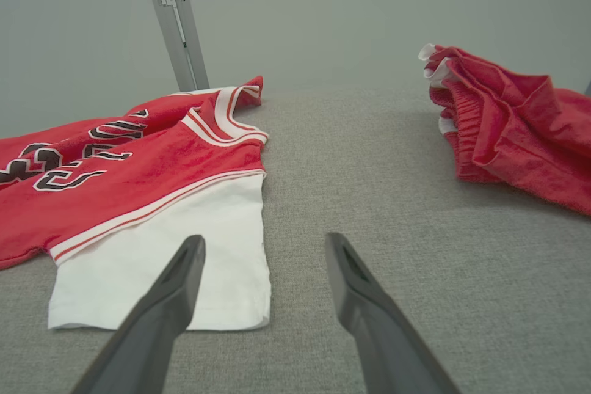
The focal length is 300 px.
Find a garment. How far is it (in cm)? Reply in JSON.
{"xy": [535, 136], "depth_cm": 17.6}
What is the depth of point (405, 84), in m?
0.380
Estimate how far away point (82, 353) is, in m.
0.166
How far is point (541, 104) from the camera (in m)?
0.166
